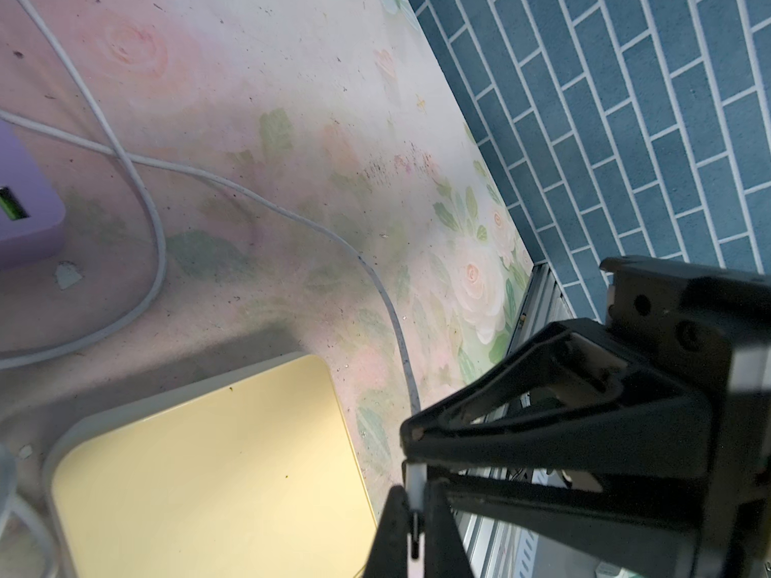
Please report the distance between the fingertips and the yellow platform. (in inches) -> 4.5 in.
